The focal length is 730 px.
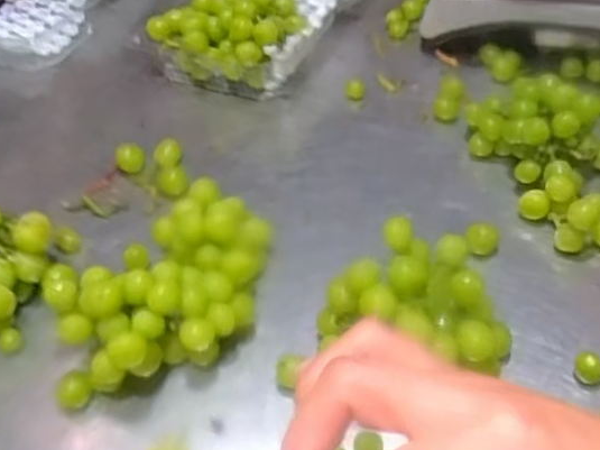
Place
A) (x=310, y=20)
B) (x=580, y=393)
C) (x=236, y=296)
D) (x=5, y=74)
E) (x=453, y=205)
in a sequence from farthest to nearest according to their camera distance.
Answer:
(x=5, y=74), (x=310, y=20), (x=453, y=205), (x=236, y=296), (x=580, y=393)

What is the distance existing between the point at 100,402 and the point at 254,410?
4.64 inches

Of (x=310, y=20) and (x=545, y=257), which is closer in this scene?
(x=545, y=257)

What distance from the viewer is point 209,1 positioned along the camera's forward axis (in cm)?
79.3

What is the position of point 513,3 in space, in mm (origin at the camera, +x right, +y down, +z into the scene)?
(223, -231, 760)

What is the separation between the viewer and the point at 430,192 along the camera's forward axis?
2.214 ft

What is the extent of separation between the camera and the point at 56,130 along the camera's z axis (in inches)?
31.69

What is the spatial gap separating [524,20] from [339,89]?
0.687 ft

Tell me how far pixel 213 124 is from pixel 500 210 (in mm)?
311

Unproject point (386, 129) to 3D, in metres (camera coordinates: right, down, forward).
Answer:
(0.089, -0.099, 0.751)

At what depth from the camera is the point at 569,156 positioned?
0.654 metres

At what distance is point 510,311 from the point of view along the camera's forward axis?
1.915ft

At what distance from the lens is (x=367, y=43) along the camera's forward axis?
2.914 ft

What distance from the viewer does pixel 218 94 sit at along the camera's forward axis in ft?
2.590

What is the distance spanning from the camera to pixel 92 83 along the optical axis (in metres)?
0.855

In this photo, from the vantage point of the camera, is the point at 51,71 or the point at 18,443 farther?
the point at 51,71

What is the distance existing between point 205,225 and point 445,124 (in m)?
0.288

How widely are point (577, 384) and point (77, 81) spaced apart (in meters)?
0.624

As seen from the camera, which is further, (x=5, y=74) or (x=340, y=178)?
(x=5, y=74)

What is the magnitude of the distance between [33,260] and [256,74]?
28.8 centimetres

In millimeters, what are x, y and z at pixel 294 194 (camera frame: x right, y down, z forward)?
(-6, -30, 722)

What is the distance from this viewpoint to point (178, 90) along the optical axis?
0.805 meters

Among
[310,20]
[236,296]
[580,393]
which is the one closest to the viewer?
[580,393]
